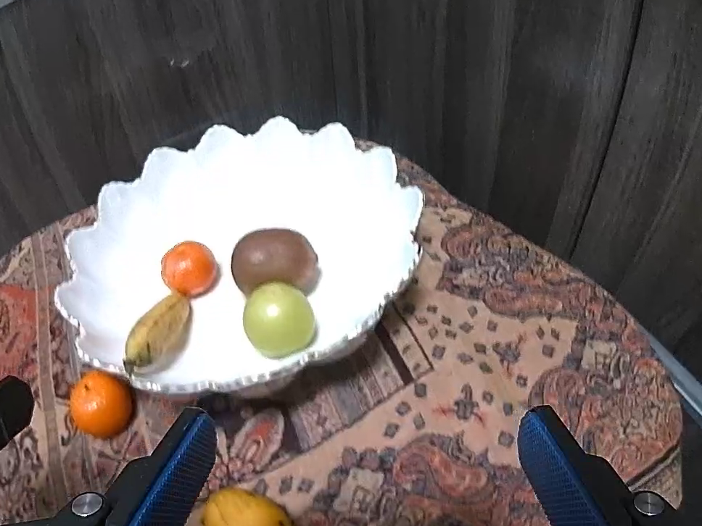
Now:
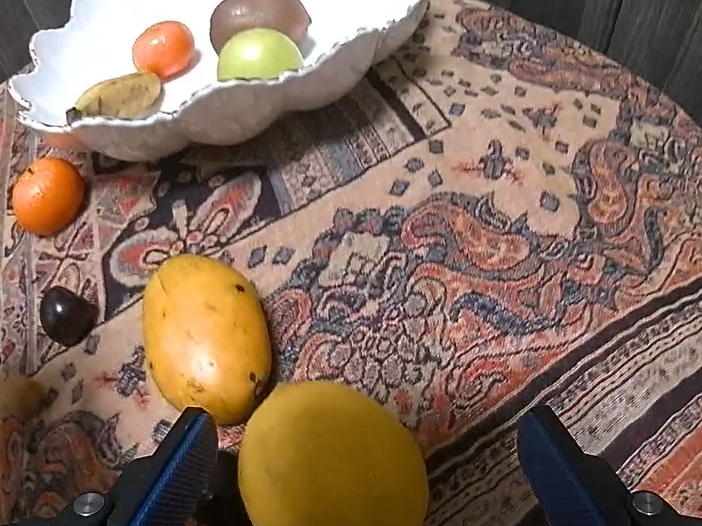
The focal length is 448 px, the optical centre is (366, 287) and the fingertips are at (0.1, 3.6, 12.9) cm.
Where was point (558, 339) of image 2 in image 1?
out of view
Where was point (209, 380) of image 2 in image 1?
out of view
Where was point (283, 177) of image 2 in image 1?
[301, 415]
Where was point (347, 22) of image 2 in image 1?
[349, 272]
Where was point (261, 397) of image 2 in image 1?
out of view
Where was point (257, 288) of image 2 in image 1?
[288, 511]
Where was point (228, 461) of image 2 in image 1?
out of view
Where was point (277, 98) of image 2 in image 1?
[299, 373]
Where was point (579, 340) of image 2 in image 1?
out of view
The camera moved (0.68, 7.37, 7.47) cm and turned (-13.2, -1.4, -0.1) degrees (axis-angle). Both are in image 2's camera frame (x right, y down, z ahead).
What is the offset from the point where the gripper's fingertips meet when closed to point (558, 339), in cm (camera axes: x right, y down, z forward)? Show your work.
Match in image 1: out of view, so can't triangulate
Estimated depth ≈ 16.9 cm
Right of the camera ≈ 7.8 cm
Down from the camera ≈ 2.1 cm
Offset = (right, down, depth) − fingertips = (7.8, 2.1, 16.9) − (0.1, 3.6, 12.9) = (7.7, -1.5, 4.0) cm
Would the fingertips close on that exact spot? no
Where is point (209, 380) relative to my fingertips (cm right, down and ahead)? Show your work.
Match in image 1: out of view, so can't triangulate
Estimated depth ≈ 14.0 cm
Right of the camera ≈ -5.2 cm
Down from the camera ≈ 3.1 cm
Offset = (right, down, depth) − fingertips = (-5.2, 3.1, 14.0) − (0.1, 3.6, 12.9) = (-5.3, -0.5, 1.1) cm
Would the fingertips close on that exact spot? no
